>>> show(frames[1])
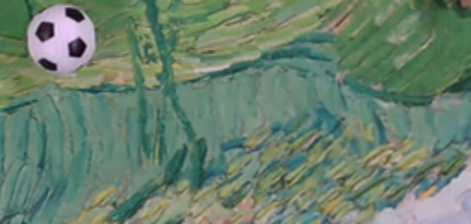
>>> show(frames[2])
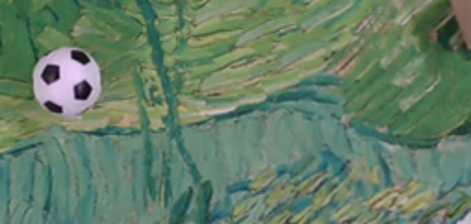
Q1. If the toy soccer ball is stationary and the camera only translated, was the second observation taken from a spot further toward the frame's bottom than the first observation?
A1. no

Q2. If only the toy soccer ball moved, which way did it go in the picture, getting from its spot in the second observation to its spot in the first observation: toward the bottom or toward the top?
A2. toward the top

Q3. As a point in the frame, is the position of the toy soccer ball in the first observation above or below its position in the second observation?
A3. above

